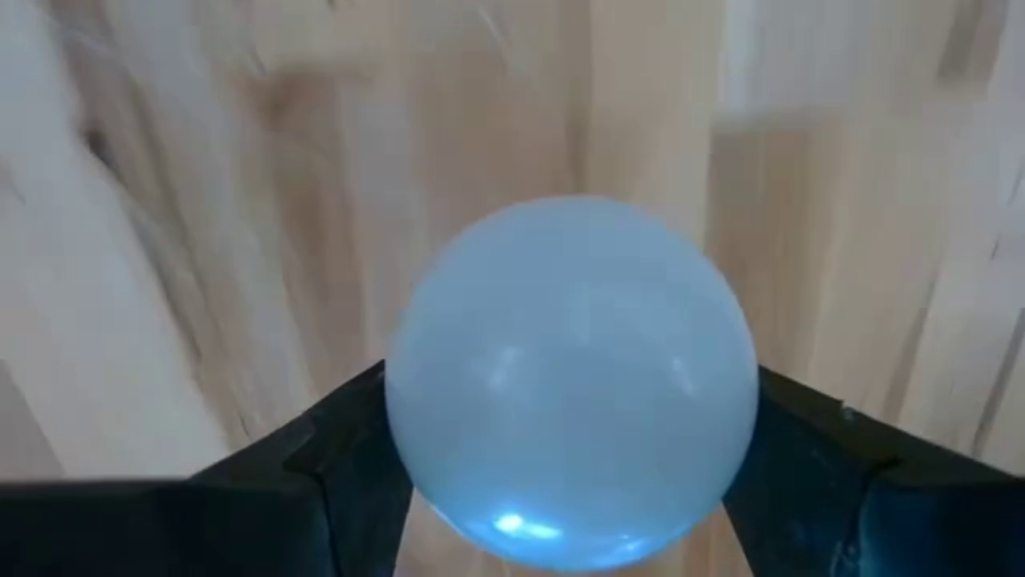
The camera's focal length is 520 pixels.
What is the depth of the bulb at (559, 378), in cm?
7.9
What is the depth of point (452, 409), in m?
0.075
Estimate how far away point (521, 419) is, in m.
0.074
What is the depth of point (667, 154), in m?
0.157
